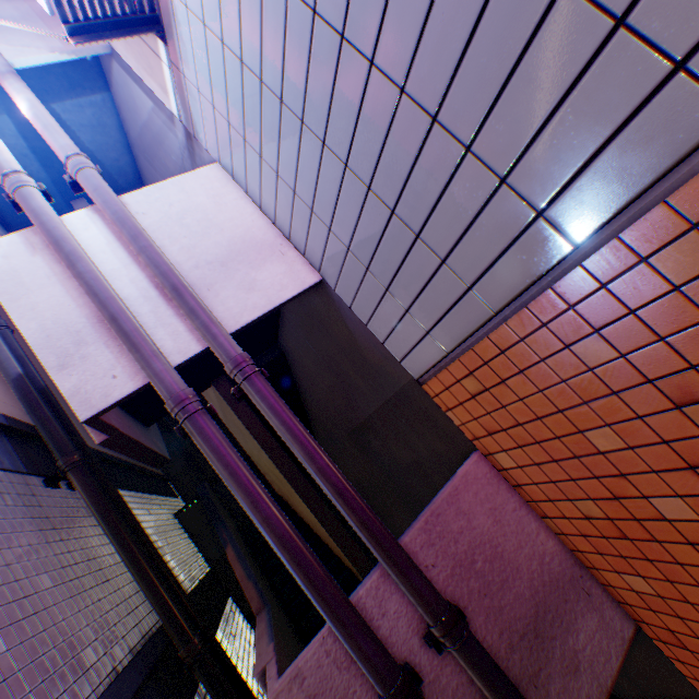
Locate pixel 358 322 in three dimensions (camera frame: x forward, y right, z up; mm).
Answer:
(4008, 106, 307)

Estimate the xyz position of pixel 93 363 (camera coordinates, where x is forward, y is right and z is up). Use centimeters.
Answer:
(312, -229, -12)

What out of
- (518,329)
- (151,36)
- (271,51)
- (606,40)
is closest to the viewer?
(606,40)

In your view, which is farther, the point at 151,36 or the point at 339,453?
the point at 339,453

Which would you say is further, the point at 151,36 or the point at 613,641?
the point at 151,36

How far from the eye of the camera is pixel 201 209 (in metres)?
4.07

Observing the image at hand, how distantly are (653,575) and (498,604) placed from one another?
123cm

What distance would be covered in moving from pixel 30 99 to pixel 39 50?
172 cm

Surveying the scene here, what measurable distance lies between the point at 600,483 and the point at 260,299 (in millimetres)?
3443

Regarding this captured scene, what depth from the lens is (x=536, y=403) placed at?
2691 mm

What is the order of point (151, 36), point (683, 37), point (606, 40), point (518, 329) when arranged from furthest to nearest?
point (151, 36) → point (518, 329) → point (606, 40) → point (683, 37)

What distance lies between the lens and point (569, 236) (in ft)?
6.13

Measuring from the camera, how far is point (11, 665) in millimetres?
2092

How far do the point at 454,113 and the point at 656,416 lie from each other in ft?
6.91

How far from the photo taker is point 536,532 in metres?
3.41

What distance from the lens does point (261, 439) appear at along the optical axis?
5.76m

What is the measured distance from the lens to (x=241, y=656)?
6004 millimetres

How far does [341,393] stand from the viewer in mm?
5680

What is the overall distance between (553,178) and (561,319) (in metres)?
0.83

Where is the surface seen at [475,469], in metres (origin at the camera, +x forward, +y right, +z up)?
(3.54, 1.28, -1.21)

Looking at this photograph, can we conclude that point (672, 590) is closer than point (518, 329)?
No

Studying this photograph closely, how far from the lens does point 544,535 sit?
11.2 feet

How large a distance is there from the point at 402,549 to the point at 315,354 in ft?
11.1
